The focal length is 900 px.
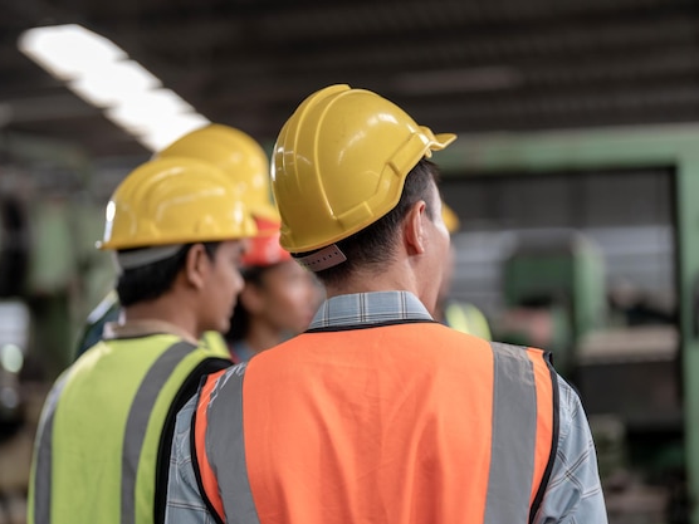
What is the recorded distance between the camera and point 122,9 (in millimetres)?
7188

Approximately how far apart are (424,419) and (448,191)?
1267 centimetres

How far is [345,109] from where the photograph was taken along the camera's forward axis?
4.59 ft

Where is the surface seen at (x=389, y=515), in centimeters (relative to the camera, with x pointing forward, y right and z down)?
(118, 5, 33)

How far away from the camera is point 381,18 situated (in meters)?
7.36

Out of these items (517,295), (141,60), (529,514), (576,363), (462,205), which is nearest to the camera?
(529,514)

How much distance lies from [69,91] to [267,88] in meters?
1.92

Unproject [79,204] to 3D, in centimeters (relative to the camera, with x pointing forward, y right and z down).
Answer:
(603, -181, -39)

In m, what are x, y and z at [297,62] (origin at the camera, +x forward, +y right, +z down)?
(8.41, -0.49, -1.87)

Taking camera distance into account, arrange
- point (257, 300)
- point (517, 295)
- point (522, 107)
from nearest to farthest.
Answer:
1. point (257, 300)
2. point (517, 295)
3. point (522, 107)

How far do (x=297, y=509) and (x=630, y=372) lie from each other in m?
3.35

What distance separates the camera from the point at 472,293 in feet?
69.1

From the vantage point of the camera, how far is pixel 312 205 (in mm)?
1379

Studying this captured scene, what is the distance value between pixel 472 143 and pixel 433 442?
2.58 m

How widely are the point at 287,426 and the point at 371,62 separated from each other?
748 cm

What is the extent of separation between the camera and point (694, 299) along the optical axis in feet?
11.0

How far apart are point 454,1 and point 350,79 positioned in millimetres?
2055

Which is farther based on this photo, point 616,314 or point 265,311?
point 616,314

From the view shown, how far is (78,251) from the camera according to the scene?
18.9ft

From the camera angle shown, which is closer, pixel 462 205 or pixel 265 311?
pixel 265 311

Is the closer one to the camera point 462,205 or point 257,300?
point 257,300

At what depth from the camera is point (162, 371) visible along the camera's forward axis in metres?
1.80

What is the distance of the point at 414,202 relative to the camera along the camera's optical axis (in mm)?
1357
